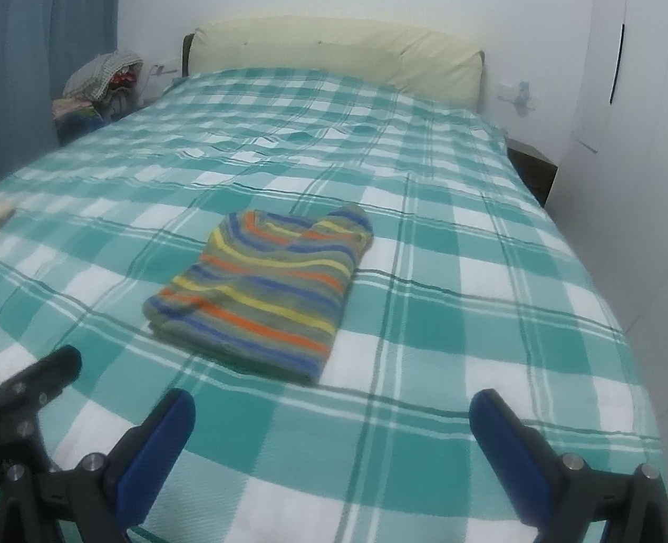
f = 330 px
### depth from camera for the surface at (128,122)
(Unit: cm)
123.3 centimetres

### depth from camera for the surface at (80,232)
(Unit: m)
0.442 metres

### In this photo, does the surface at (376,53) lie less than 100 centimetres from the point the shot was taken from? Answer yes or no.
No

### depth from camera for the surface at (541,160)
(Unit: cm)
129.2 centimetres

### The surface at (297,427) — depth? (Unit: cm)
23.6 centimetres

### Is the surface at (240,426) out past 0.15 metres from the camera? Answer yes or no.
Yes

